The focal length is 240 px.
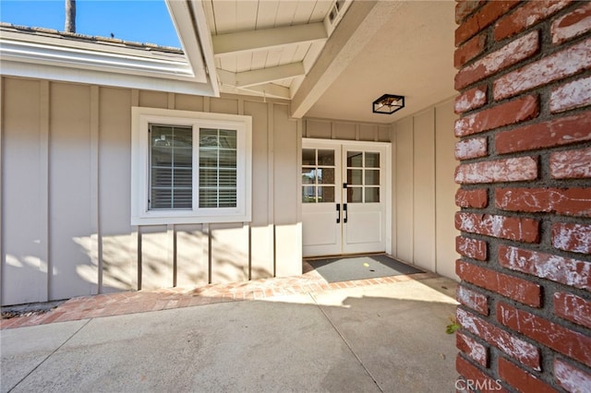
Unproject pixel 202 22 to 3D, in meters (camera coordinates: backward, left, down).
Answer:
(-1.66, 0.65, -1.22)

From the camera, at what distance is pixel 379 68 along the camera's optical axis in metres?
2.60

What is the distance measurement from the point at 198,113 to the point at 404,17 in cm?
253

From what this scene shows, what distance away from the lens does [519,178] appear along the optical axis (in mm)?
654

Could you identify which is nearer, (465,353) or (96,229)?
(465,353)

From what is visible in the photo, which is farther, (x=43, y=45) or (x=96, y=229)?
(x=96, y=229)

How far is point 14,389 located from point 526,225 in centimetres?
283

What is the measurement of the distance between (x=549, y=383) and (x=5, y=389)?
9.11ft

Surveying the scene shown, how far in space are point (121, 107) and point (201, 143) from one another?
1011 millimetres

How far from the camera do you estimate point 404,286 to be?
10.1ft

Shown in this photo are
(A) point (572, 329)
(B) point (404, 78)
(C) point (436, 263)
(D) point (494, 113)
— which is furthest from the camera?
(C) point (436, 263)

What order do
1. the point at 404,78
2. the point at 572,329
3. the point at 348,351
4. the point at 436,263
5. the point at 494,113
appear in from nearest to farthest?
the point at 572,329 < the point at 494,113 < the point at 348,351 < the point at 404,78 < the point at 436,263

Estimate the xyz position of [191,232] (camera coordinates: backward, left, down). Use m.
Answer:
(-3.16, 1.38, 0.47)

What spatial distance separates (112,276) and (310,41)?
3506 millimetres

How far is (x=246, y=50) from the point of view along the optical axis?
7.16 feet

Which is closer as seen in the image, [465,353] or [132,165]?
[465,353]

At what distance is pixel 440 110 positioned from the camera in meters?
3.48

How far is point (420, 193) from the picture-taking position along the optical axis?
3.92 m

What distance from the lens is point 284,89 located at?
11.1 feet

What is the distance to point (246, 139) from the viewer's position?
335 centimetres

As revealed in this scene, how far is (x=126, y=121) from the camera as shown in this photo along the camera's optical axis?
9.77 feet

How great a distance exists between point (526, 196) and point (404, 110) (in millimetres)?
3677

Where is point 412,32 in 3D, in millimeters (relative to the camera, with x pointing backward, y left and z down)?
(-2055, -1010, -1417)
